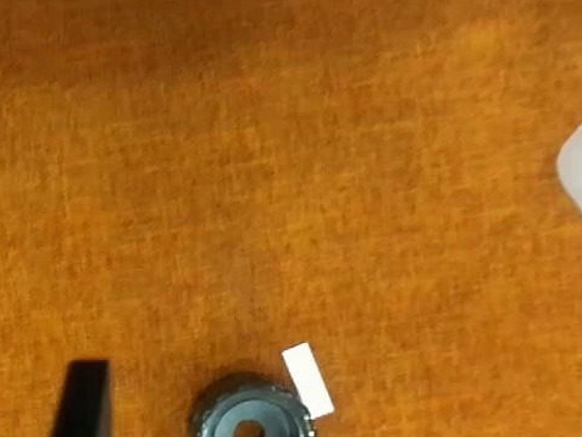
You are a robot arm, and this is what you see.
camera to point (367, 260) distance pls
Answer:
The camera is 0.450 m from point (367, 260).
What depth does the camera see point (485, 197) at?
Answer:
Estimated at 0.463 m.
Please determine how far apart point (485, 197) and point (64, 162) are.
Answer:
Somewhere around 0.209 m.
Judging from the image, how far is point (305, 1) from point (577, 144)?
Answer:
Best guess: 0.146 m.
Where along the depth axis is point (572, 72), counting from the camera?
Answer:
Around 0.475 m.
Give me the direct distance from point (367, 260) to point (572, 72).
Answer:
Close to 0.141 m.
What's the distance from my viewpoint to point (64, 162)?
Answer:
Estimated at 0.423 m.
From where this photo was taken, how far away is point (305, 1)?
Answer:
0.456 m from the camera.
